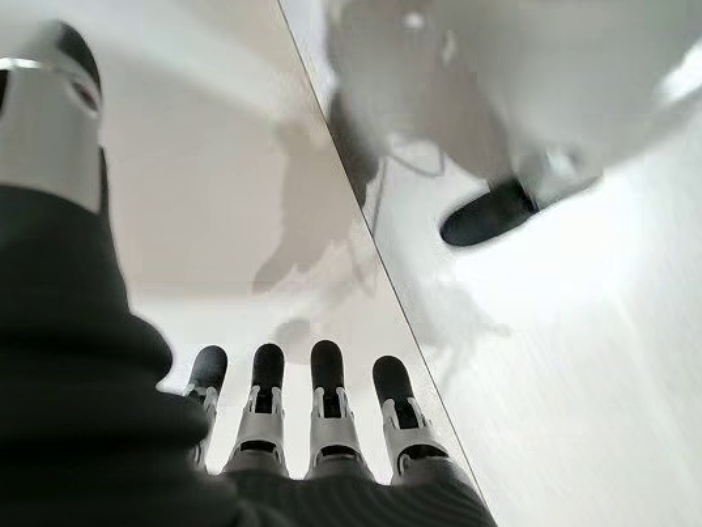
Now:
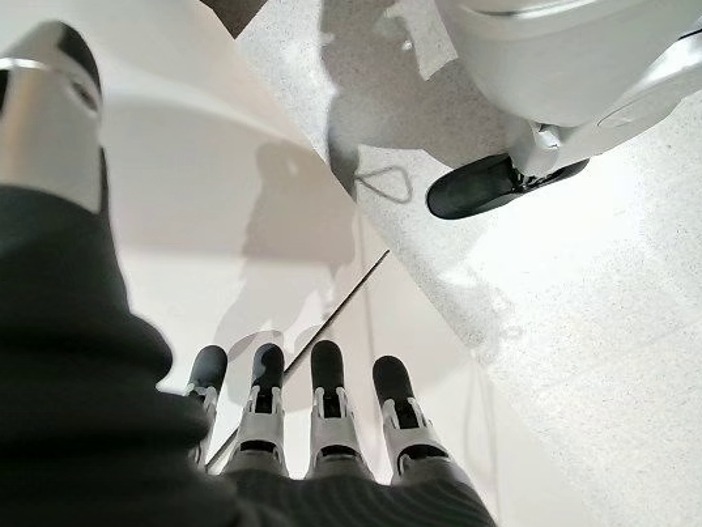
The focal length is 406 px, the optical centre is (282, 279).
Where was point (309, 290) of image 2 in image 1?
[277, 298]
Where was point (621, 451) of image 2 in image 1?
[545, 500]
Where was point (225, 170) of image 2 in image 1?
[222, 154]
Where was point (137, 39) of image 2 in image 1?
out of view
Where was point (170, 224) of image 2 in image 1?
[139, 211]
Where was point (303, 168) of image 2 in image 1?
[313, 159]
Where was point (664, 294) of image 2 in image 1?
[630, 368]
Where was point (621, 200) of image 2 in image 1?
[618, 268]
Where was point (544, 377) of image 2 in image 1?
[494, 415]
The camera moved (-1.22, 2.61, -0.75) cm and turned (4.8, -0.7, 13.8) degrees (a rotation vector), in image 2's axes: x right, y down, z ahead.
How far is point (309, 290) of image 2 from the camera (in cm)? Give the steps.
Same point in image 1: (277, 298)
Lens distortion: small
Without the rotation = (277, 298) rotated by (-4.8, 0.7, -13.8) degrees = (291, 332)
Shift in y = 332 - 290 = 42 px
Pixels from centre = 332 - 279 = 53 px
Depth = (focal length * move down - pixels from centre * move ahead) / shift = (406 * 2.61 - 53 * (-0.75)) / 42 = (1059.66 - (-39.75)) / 42 = 1099.41 / 42 = 26.2 cm
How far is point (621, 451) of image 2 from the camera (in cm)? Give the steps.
Same point in image 1: (545, 500)
Lens distortion: too large to triangulate
Depth by eye: about 56.5 cm
